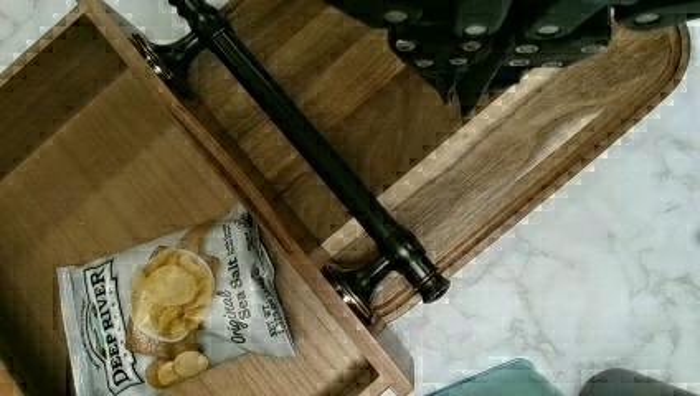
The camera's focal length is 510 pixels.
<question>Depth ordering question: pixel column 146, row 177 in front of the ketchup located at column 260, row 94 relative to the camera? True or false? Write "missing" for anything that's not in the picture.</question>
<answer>missing</answer>
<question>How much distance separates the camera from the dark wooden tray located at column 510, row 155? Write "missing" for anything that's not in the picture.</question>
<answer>43.6 centimeters</answer>
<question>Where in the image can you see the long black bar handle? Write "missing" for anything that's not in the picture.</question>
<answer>column 314, row 155</answer>
